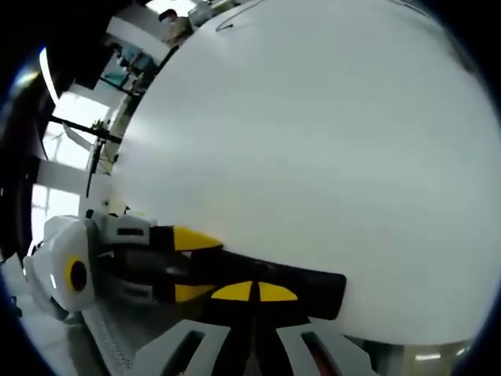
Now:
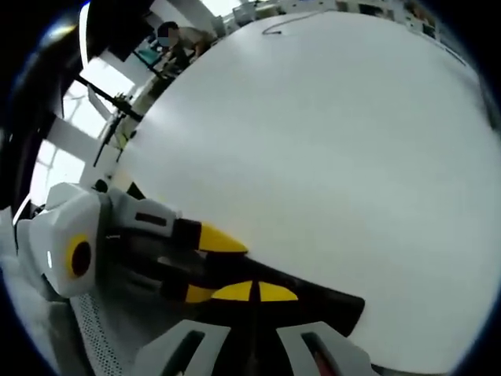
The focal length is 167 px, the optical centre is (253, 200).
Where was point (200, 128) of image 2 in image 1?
[171, 138]
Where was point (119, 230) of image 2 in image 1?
[108, 247]
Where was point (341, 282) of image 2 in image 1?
[318, 262]
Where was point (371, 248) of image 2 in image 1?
[344, 222]
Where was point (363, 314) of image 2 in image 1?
[347, 292]
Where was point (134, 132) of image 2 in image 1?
[117, 155]
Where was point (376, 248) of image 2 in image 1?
[349, 222]
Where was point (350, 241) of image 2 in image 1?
[319, 219]
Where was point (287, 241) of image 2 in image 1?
[259, 229]
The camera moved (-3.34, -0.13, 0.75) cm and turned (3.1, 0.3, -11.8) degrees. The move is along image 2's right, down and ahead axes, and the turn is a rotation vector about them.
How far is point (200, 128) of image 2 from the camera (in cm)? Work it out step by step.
Match in image 1: (171, 138)
Lens distortion: too large to triangulate
Depth ≈ 27.7 cm
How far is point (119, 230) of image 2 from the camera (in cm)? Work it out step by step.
Match in image 1: (108, 247)
Lens distortion: too large to triangulate
Depth ≈ 9.9 cm
